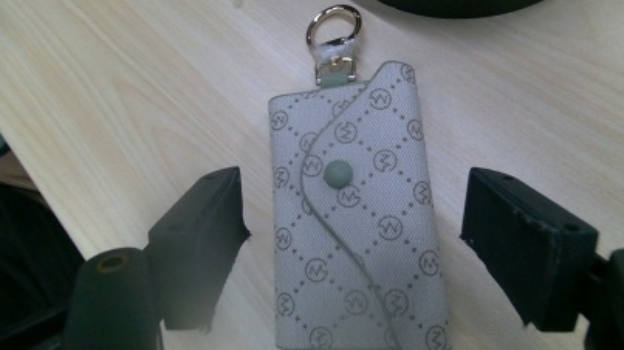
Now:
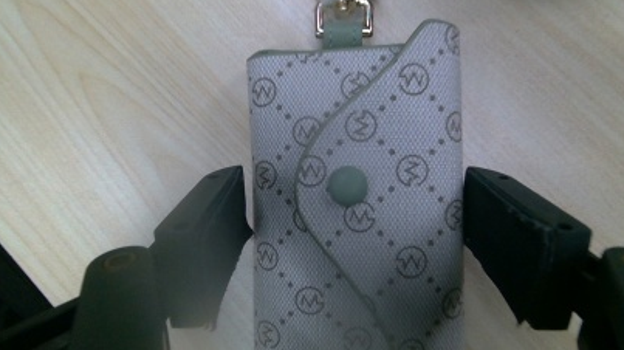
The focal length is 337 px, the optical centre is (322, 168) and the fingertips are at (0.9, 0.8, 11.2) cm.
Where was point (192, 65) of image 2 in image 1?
[231, 114]
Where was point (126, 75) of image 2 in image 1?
[184, 125]
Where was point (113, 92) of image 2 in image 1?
[175, 137]
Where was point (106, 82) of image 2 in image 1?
[170, 131]
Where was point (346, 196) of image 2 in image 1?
[338, 180]
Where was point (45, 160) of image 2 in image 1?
[123, 190]
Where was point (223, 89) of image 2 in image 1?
[252, 128]
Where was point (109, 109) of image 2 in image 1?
[171, 149]
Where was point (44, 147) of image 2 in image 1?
[123, 182]
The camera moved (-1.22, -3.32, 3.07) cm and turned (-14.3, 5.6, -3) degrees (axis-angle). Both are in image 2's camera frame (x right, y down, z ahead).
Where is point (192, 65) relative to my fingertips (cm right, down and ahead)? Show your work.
Match in image 1: (231, 114)
Lens distortion: small
Without the rotation = (231, 114) rotated by (14.3, -5.6, 3) degrees = (191, 12)
Shift in y = 12 - 65 = -53 px
Pixels from centre = 12 - 168 = -156 px
Depth = (focal length * move down - pixels from centre * move ahead) / shift = (337 * (-3.32) - (-156) * 3.07) / (-53) = (-1118.84 - (-478.92)) / (-53) = -639.92 / (-53) = 12.1 cm
Right of the camera = (x - centre x) * depth / focal length = (192 - 322) * 12.1 / 337 = -4.7 cm
Down from the camera = (y - centre y) * depth / focal length = (65 - 168) * 12.1 / 337 = -3.7 cm
From the fingertips = (right, down, depth) - fingertips = (-4.7, -3.7, 12.1) - (0.9, 0.8, 11.2) = (-5.6, -4.5, 0.9) cm
If I closed now, would that point be between the fingertips? no
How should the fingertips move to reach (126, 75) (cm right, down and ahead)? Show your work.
Match in image 1: (184, 125)
Lens distortion: small
Without the rotation = (184, 125) rotated by (14.3, -5.6, 3) degrees = (137, 21)
Shift in y = 21 - 75 = -54 px
Pixels from centre = 21 - 168 = -147 px
Depth = (focal length * move down - pixels from centre * move ahead) / shift = (337 * (-3.32) - (-147) * 3.07) / (-54) = (-1118.84 - (-451.29)) / (-54) = -667.55 / (-54) = 12.4 cm
Right of the camera = (x - centre x) * depth / focal length = (126 - 322) * 12.4 / 337 = -7.2 cm
Down from the camera = (y - centre y) * depth / focal length = (75 - 168) * 12.4 / 337 = -3.4 cm
From the fingertips = (right, down, depth) - fingertips = (-7.2, -3.4, 12.4) - (0.9, 0.8, 11.2) = (-8.1, -4.2, 1.2) cm
If I closed now, would that point be between the fingertips? no
